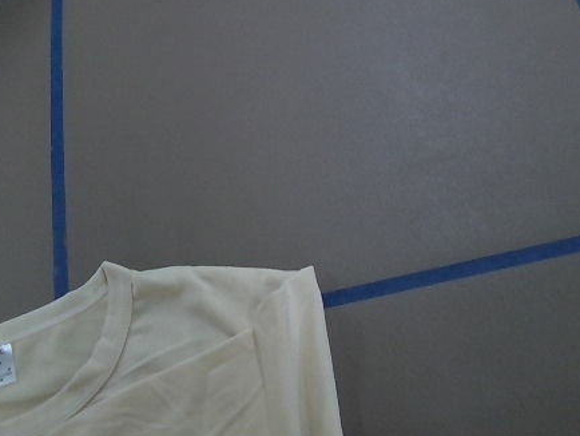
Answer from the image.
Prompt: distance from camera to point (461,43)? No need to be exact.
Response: Looks like 45 centimetres.

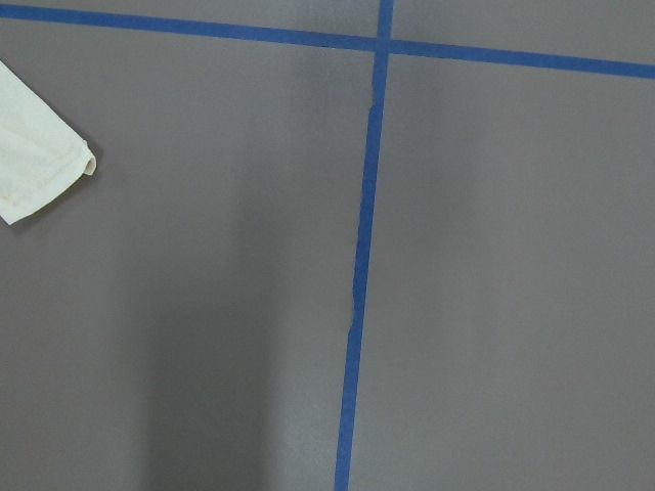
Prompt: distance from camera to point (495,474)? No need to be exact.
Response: Looks like 34 centimetres.

